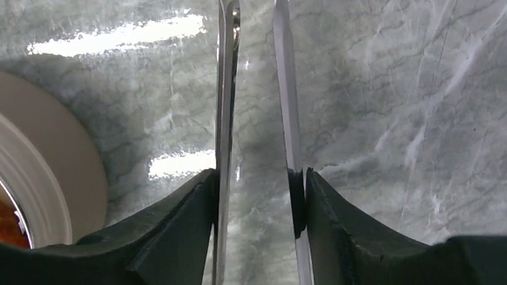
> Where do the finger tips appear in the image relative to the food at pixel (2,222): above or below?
Above.
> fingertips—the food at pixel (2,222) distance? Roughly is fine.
0.11 meters.
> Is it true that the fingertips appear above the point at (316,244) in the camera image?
Yes.
